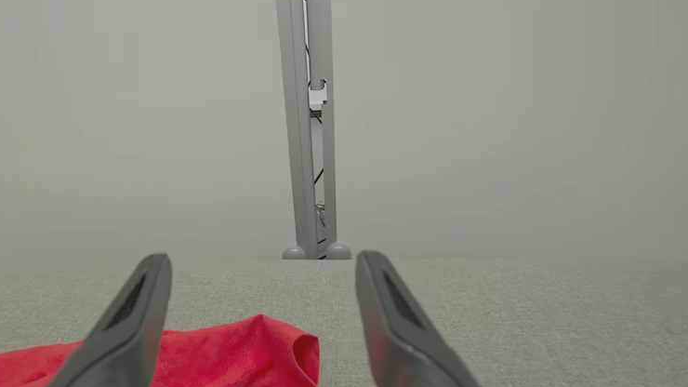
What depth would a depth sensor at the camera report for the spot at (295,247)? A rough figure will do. 76 cm
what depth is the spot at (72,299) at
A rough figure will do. 37 cm
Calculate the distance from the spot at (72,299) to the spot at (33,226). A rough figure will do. 47 cm
